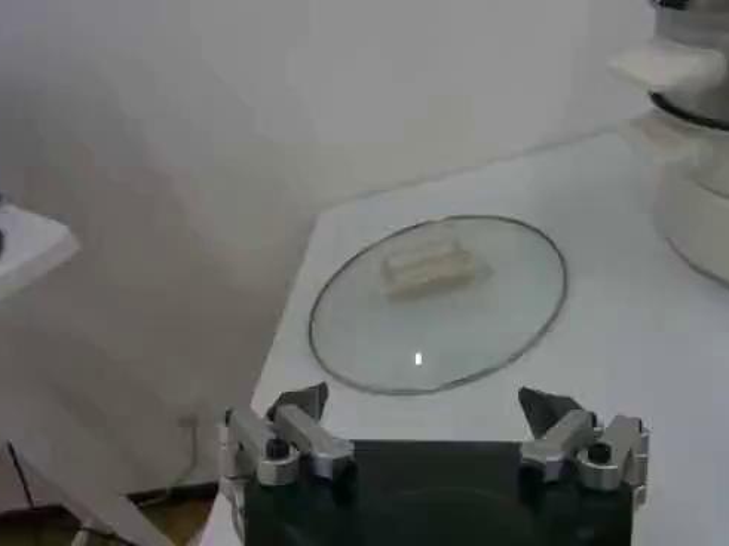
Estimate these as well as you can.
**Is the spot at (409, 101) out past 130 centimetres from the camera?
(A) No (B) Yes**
A

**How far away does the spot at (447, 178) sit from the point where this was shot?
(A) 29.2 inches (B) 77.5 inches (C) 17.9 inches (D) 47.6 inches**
A

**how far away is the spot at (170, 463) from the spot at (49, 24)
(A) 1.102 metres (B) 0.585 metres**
A

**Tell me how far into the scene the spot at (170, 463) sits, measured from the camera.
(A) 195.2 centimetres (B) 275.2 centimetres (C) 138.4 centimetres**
C

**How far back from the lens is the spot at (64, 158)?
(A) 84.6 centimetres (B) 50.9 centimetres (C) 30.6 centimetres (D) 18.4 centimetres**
A

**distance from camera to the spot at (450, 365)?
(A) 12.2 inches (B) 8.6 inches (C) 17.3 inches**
C

